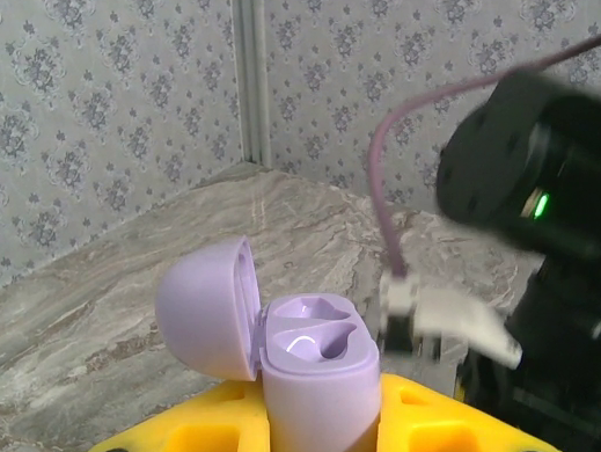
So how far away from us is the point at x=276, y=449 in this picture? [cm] About 7.3 centimetres
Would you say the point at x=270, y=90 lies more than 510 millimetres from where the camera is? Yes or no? Yes
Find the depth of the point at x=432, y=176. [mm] About 760 millimetres
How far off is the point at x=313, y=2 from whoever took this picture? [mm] About 744 millimetres
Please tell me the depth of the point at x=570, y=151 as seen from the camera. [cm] About 16.4 centimetres
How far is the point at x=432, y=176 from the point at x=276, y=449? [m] About 0.732 metres
